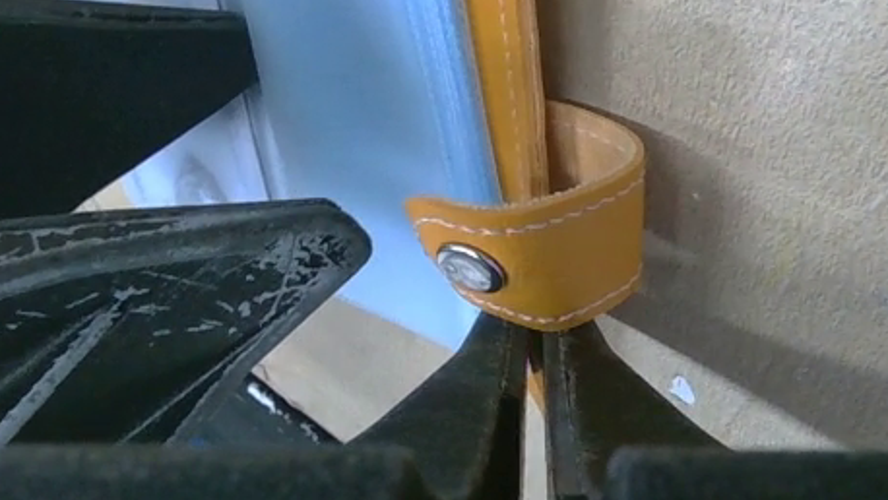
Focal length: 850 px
the card holder seen at (561, 231) fingertip range (metres): 0.039
